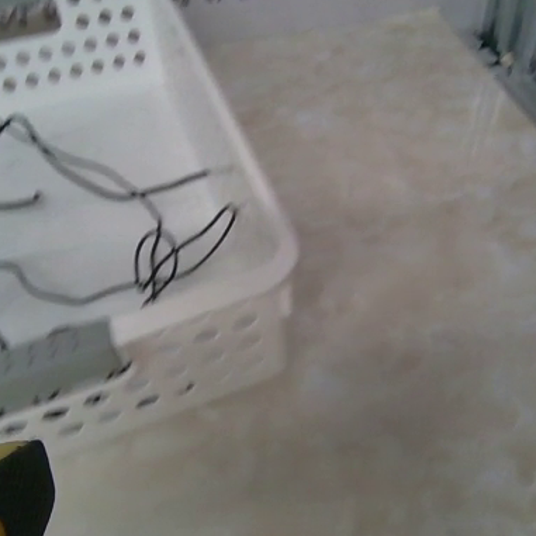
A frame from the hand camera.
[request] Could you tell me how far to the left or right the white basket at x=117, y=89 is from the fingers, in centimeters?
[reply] Left by 14.4 cm
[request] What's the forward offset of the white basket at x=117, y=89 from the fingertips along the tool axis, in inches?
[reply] 13.4 in
